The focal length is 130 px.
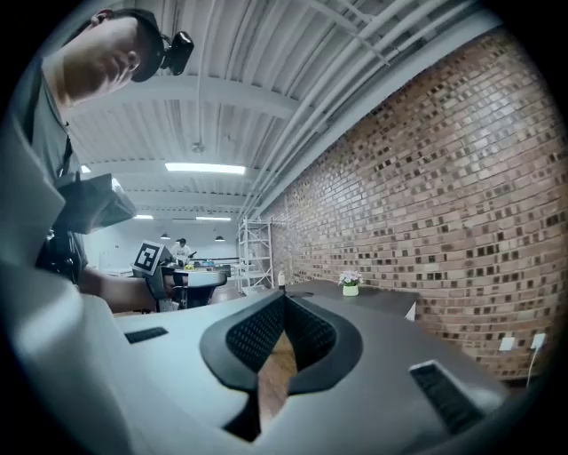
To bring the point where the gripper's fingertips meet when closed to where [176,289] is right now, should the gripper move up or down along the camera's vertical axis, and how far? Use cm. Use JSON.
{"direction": "down", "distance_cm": 7.6}

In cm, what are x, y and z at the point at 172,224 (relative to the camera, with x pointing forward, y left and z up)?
(417.1, 414.9, -1.3)

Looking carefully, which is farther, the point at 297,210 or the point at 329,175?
the point at 297,210

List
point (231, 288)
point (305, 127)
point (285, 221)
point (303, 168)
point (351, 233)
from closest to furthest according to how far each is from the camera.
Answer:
point (351, 233) → point (305, 127) → point (303, 168) → point (285, 221) → point (231, 288)

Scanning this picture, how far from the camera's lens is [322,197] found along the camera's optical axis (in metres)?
1.640

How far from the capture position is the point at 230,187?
139.38 inches

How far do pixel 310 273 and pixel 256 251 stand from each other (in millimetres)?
2484

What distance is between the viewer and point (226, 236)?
474.0 cm

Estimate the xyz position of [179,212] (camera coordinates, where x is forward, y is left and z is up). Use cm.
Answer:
(427.5, 389.0, 41.8)

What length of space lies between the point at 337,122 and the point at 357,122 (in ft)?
1.007

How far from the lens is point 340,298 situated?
3.049ft

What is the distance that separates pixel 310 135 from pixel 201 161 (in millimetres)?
2152

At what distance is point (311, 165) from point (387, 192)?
1175 mm

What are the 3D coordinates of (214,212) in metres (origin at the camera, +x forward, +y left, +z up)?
(4.826, 2.681, 0.432)

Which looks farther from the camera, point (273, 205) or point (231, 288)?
point (231, 288)

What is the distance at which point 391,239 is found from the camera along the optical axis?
2.909 ft

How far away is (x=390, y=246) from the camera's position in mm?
896

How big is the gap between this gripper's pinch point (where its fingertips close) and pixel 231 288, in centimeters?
459.1

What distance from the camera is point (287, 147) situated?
170.2cm

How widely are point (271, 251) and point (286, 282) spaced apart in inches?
34.65

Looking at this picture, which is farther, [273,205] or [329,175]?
[273,205]

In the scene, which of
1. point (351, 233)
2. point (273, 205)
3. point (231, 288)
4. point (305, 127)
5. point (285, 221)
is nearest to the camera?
point (351, 233)

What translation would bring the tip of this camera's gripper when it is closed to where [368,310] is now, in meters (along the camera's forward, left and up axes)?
(0.545, -0.519, -0.470)

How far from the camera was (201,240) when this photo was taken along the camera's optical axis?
4.430 m

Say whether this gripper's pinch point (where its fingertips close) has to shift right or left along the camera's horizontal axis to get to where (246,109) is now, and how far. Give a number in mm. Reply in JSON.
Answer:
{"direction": "left", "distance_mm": 499}

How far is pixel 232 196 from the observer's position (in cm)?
401.3

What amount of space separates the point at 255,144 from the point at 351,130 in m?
1.578
